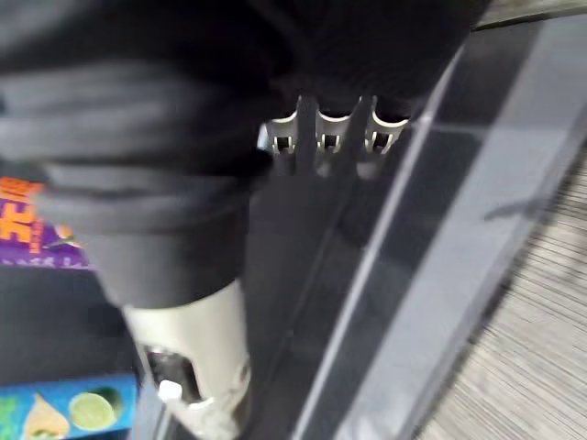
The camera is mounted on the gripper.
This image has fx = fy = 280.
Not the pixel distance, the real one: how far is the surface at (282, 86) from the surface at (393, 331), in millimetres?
500 mm

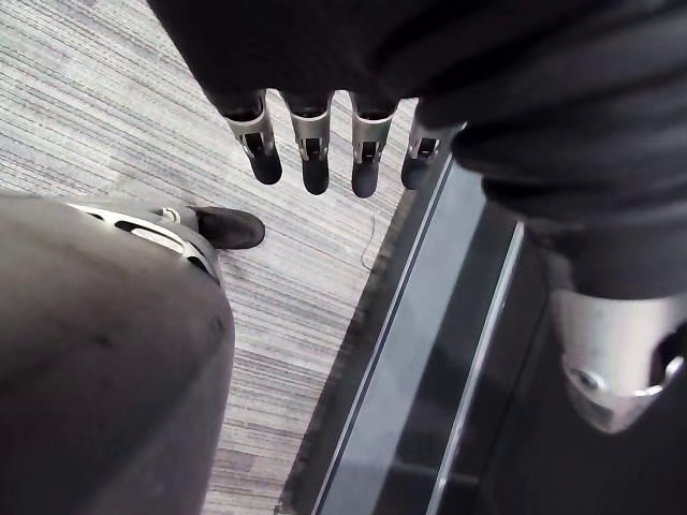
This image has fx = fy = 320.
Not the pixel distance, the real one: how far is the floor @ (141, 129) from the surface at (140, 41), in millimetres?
126 mm

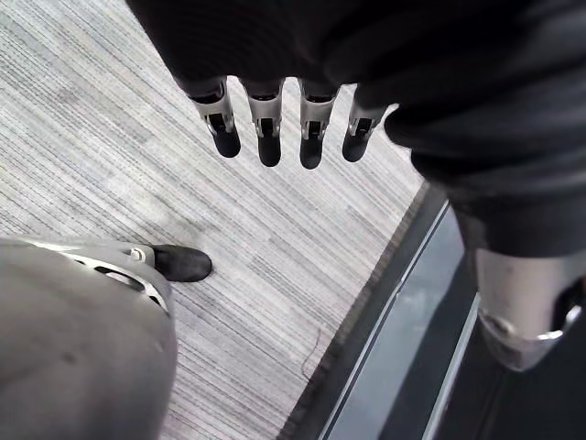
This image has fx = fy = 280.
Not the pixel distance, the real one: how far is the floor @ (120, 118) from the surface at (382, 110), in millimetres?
588 mm

